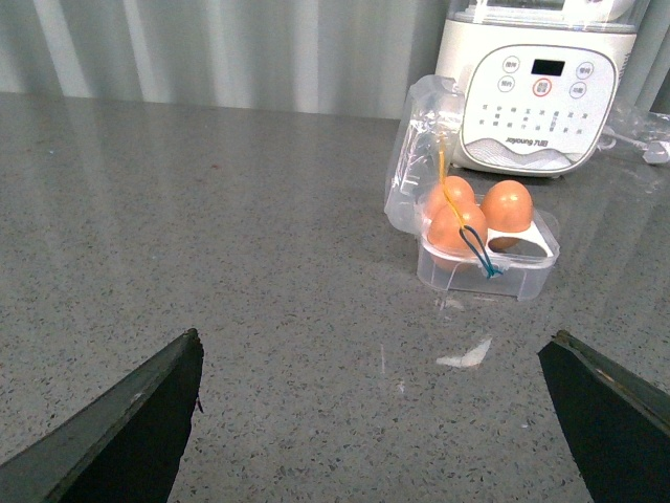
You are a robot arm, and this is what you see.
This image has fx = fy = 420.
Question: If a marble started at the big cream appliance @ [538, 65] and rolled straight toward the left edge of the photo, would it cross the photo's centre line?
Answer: yes

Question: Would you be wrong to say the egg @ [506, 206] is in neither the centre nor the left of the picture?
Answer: no

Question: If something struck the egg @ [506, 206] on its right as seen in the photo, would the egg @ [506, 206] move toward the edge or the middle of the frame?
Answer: the middle

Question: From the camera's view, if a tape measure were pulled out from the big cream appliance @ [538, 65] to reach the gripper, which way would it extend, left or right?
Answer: left

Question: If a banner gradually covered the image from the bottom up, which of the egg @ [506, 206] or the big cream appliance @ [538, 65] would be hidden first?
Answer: the egg

